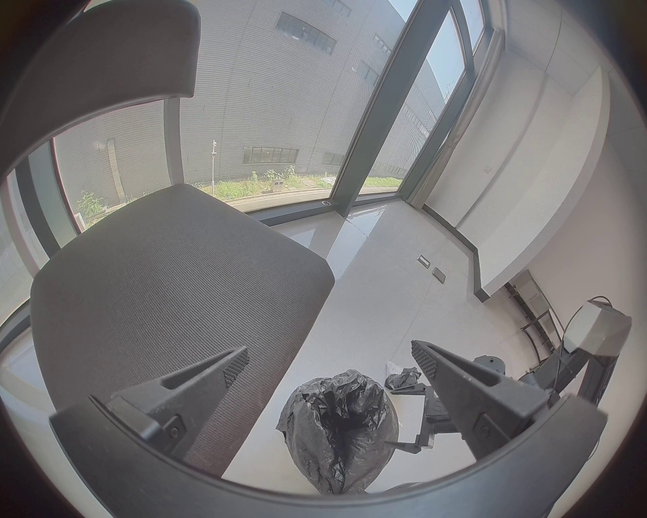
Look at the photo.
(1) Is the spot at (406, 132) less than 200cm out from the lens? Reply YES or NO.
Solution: YES
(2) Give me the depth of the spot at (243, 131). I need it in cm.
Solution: Around 55.1cm
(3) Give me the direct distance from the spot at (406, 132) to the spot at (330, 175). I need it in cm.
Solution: Around 96.8cm
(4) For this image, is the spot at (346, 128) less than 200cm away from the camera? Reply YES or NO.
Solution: YES
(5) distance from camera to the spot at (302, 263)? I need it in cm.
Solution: Around 23.4cm
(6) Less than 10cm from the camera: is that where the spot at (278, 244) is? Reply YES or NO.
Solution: NO
